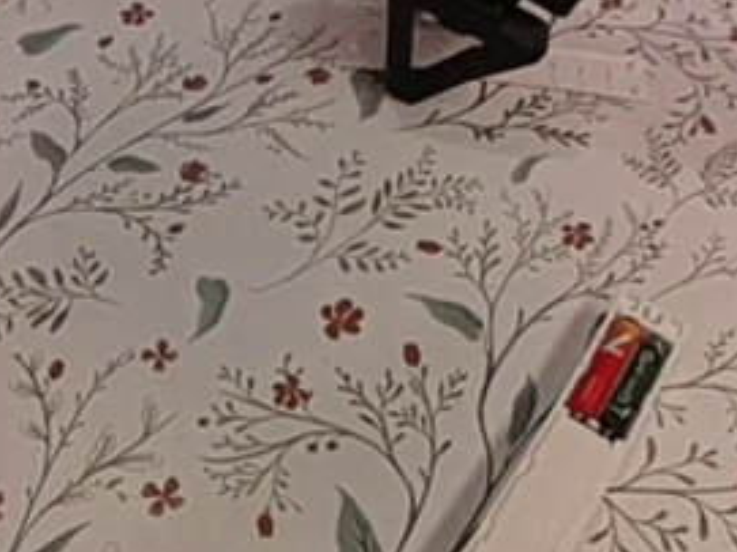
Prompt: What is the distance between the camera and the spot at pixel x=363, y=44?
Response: 42.9 centimetres

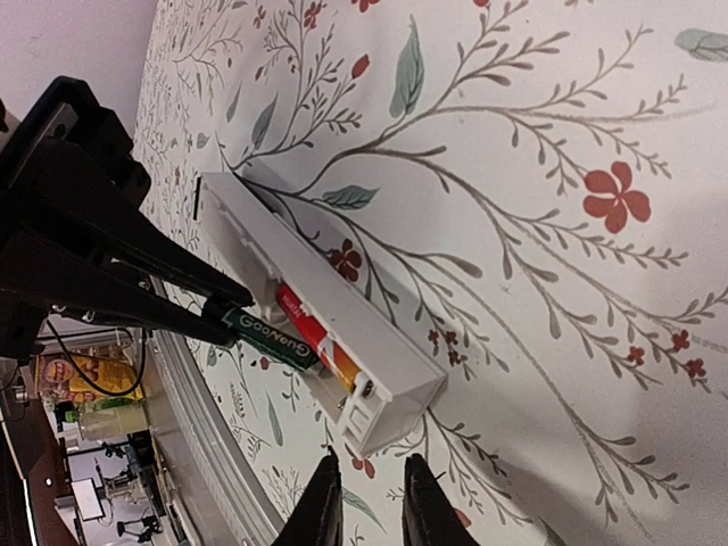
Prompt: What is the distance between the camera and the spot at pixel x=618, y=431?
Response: 6.6 centimetres

